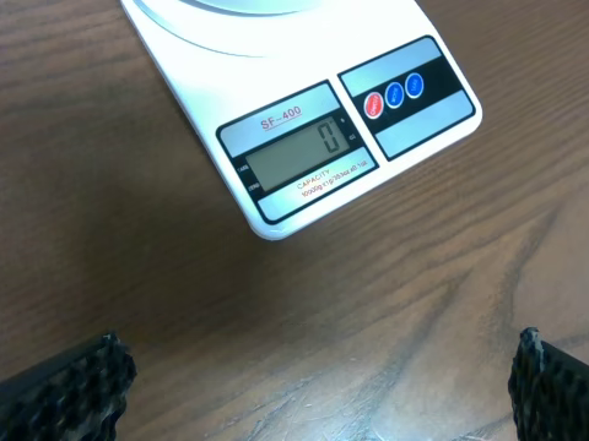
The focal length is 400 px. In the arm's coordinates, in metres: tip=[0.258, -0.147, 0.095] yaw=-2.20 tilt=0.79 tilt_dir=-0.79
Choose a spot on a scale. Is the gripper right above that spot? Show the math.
Scale: at (319, 86)
Going straight down, the gripper lands at: (286, 358)
Offset right in the image ≈ 0.009 m
Offset up in the image ≈ 0.137 m
Image right, in the arm's axes = (cos(yaw), sin(yaw)) = (cos(-2.20), sin(-2.20)) = (-0.589, -0.808)
Image up, in the arm's axes = (-sin(yaw), cos(yaw)) = (0.808, -0.589)
Move = offset right × image right + offset up × image up = 0.009 × (-0.589, -0.808) + 0.137 × (0.808, -0.589) = (0.105, -0.088) m
New position = tip + move = (0.258, -0.147) + (0.105, -0.088) = (0.363, -0.235) m
Length of the move = √(0.105² + (-0.088)²) = 0.137 m
Lined up (within 0.02 m)? 0.137 ≥ 0.02, so no
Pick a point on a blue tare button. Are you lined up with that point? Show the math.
Blue tare button: at (415, 83)
Going straight down, the gripper lands at: (286, 358)
Offset right in the image ≈ 0.065 m
Offset up in the image ≈ 0.147 m
Image right, in the arm's axes = (cos(yaw), sin(yaw)) = (cos(-2.20), sin(-2.20)) = (-0.589, -0.808)
Image up, in the arm's axes = (-sin(yaw), cos(yaw)) = (0.808, -0.589)
Move = offset right × image right + offset up × image up = 0.065 × (-0.589, -0.808) + 0.147 × (0.808, -0.589) = (0.080, -0.139) m
New position = tip + move = (0.258, -0.147) + (0.080, -0.139) = (0.338, -0.286) m
Length of the move = √(0.080² + (-0.139)²) = 0.160 m
Lined up (within 0.02 m)? 0.160 ≥ 0.02, so no
